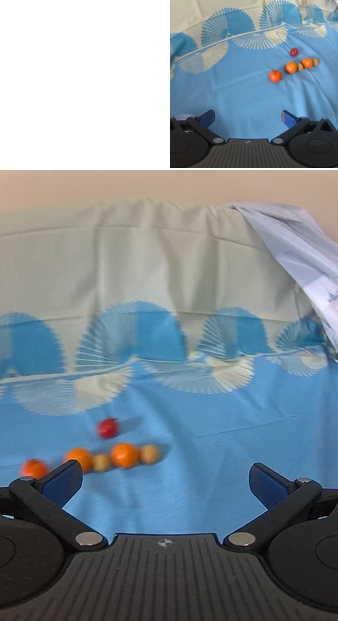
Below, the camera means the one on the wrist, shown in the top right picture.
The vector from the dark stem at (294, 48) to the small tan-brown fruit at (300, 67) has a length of 8.3 centimetres.
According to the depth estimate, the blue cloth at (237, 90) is 29.8 centimetres from the camera.
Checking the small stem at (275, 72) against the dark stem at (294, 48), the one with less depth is the small stem.
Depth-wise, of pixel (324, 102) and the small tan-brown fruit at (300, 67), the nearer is pixel (324, 102).
